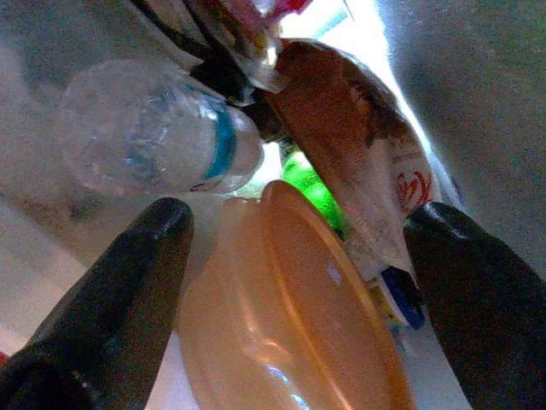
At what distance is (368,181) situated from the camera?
287mm

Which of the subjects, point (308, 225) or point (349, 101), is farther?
point (349, 101)

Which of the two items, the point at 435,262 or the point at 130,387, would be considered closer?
the point at 130,387

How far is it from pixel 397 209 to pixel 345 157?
6.1cm

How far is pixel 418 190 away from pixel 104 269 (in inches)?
12.63

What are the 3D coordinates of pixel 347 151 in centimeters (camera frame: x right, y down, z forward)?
(6.1, -4.3, 28.9)

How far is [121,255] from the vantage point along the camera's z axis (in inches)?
2.73

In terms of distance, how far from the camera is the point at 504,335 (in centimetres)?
6.2

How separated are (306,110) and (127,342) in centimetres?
26.1

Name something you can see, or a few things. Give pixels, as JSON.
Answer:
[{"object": "orange lidded container", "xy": [290, 316]}, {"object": "water bottle", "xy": [145, 137]}]

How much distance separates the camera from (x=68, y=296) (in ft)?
0.203

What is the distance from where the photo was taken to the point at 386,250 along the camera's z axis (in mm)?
297

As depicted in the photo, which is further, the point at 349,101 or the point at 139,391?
the point at 349,101

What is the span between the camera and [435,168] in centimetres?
35.0

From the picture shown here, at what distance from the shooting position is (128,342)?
0.061 meters

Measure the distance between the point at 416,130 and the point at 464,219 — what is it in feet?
0.900

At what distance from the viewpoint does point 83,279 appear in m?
0.065

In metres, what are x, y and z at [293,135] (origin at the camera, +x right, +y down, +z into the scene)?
(0.017, -0.059, 0.303)
